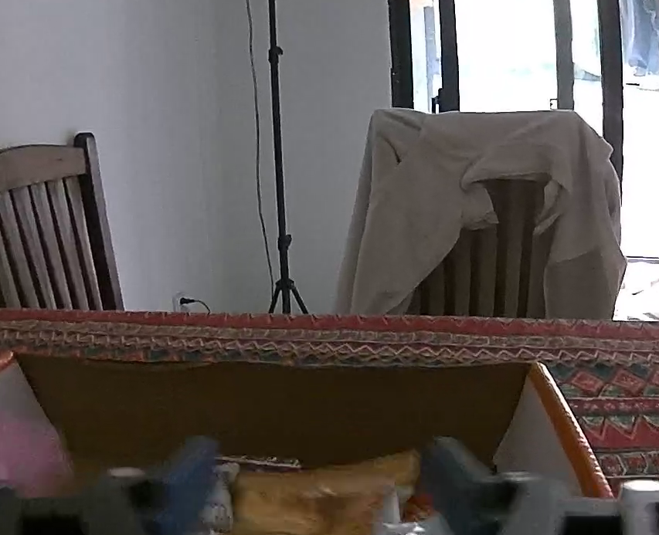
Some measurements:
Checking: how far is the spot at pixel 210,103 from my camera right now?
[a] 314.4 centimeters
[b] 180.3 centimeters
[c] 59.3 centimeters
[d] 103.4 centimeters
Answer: [b] 180.3 centimeters
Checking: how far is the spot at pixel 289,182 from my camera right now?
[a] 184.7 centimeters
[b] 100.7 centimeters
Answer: [a] 184.7 centimeters
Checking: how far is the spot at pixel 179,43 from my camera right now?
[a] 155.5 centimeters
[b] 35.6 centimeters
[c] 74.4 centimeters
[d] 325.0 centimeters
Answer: [a] 155.5 centimeters
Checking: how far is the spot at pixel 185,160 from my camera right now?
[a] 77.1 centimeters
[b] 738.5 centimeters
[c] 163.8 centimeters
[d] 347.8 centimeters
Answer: [c] 163.8 centimeters
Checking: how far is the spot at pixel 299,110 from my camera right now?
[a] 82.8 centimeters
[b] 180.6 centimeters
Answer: [b] 180.6 centimeters
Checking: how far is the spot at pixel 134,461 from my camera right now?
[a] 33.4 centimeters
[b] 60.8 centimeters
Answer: [a] 33.4 centimeters
